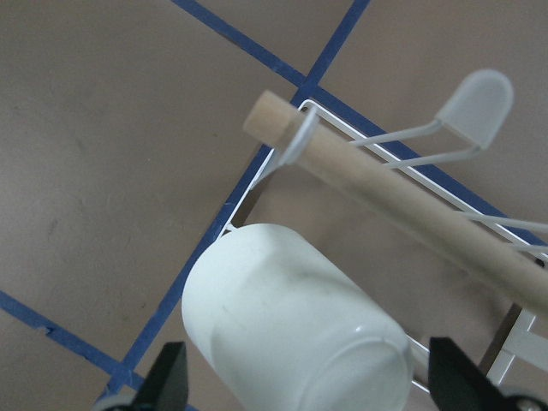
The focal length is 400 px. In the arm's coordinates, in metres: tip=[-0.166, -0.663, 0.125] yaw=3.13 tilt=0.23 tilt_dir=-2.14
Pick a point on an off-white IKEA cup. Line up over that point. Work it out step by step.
Off-white IKEA cup: at (290, 334)
Going straight down, the gripper lands at: (305, 348)
Gap right in the image ≈ -0.010 m
Gap up in the image ≈ 0.013 m
Image right, in the arm's axes = (cos(yaw), sin(yaw)) = (cos(3.13), sin(3.13)) = (-1.000, 0.012)
Image up, in the arm's axes = (-sin(yaw), cos(yaw)) = (-0.012, -1.000)
Move = gap right × image right + gap up × image up = -0.010 × (-1.000, 0.012) + 0.013 × (-0.012, -1.000) = (0.010, -0.013) m
New position = tip + move = (-0.166, -0.663) + (0.010, -0.013) = (-0.156, -0.676) m
Length of the move = √(0.010² + (-0.013)²) = 0.016 m
Lined up to begin with (within 0.02 m)? 0.016 < 0.02, so yes
